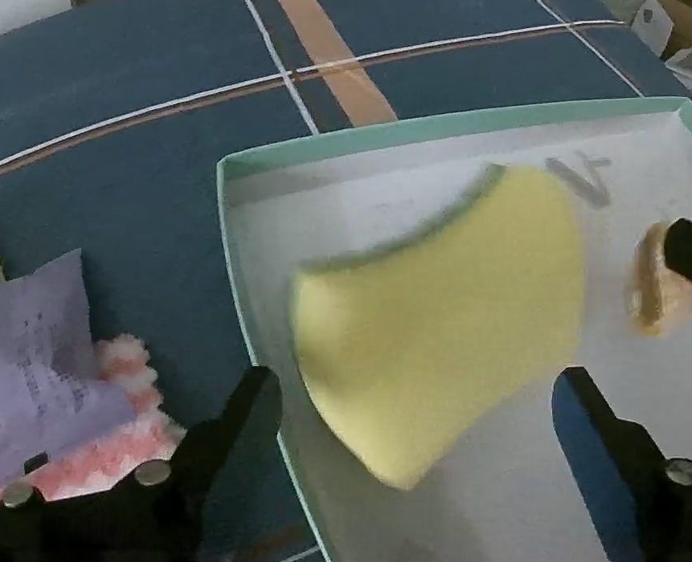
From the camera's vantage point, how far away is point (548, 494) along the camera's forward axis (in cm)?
16.6

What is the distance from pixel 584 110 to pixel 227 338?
0.215 metres

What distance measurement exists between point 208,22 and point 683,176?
32.4 cm

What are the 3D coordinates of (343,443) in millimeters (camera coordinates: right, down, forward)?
(-2, 58, 170)

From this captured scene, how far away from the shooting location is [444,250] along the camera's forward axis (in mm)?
202

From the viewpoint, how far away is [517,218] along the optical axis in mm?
216

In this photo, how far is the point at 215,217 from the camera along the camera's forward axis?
210 mm

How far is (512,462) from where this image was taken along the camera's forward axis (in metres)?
0.171

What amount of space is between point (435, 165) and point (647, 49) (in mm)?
290

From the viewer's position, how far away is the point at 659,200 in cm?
24.2

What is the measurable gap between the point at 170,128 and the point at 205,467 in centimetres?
19.5

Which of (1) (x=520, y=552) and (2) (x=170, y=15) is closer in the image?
(1) (x=520, y=552)

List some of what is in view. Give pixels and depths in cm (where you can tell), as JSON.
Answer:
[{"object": "yellow sponge", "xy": [440, 315]}, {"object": "blue plaid cloth", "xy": [135, 99], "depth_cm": 23.9}, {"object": "pink-and-white fuzzy sock", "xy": [127, 420], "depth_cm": 13.9}, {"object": "lilac packet", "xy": [30, 364], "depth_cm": 12.6}, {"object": "mint-rimmed tray", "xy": [255, 275], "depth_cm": 19.4}]

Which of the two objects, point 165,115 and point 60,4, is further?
point 60,4

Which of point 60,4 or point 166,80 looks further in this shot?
point 60,4

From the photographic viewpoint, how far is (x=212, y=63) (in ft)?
0.850

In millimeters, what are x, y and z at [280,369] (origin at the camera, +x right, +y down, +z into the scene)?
(-25, 33, 179)

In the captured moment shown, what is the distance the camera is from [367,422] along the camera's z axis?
0.164 metres
